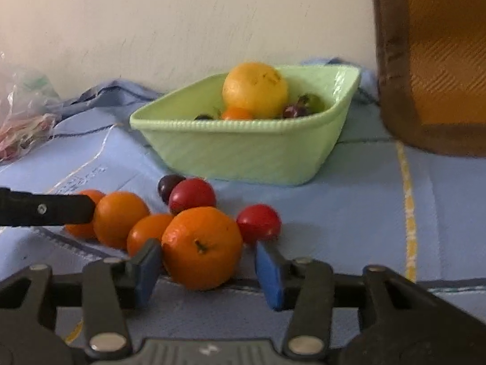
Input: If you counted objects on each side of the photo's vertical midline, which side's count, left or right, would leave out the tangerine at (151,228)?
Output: right
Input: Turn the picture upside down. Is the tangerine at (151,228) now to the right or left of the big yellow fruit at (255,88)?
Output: right
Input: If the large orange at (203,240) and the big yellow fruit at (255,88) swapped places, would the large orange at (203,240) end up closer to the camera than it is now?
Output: no
